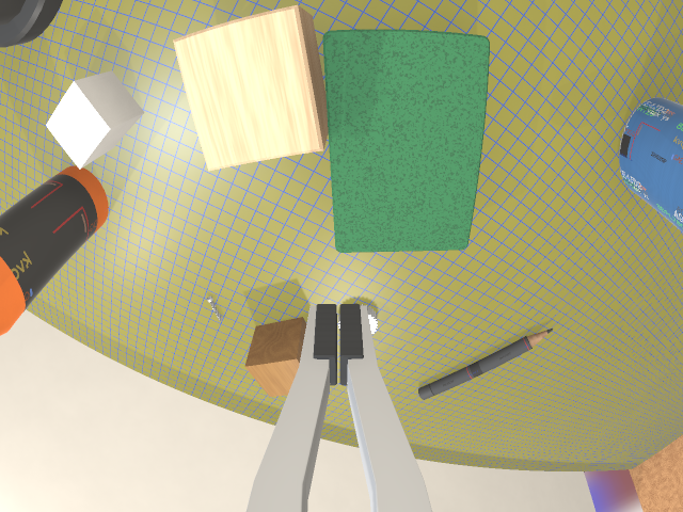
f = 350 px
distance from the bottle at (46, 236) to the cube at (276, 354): 17.1 cm.
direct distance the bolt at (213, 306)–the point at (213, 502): 35.4 cm.
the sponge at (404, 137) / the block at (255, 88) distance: 7.0 cm.
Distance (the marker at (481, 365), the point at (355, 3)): 28.7 cm.
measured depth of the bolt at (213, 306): 25.4 cm.
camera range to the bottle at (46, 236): 14.7 cm.
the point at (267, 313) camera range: 26.0 cm.
